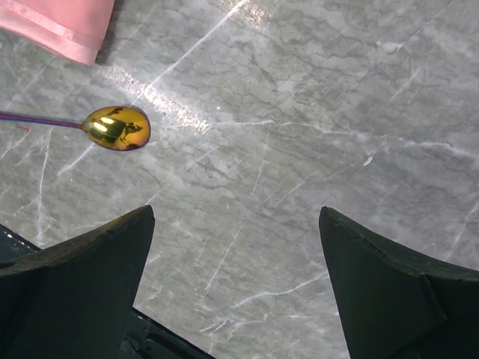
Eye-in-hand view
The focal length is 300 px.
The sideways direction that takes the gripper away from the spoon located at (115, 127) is right.
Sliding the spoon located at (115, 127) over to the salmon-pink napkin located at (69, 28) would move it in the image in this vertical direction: up.
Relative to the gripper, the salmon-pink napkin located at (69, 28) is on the left.
